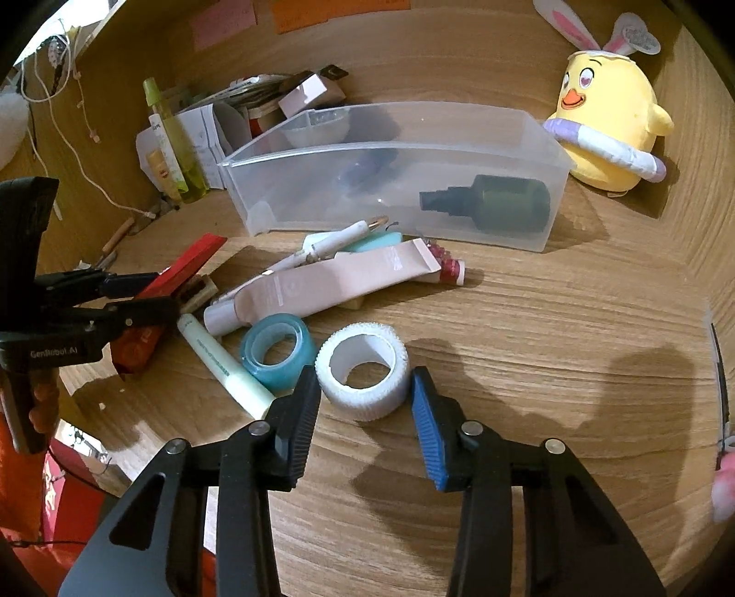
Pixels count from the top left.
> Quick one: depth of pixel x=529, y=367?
127 millimeters
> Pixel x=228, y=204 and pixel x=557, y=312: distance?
363 millimeters
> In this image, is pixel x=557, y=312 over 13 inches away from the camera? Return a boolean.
False
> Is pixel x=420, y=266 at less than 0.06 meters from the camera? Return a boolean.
False
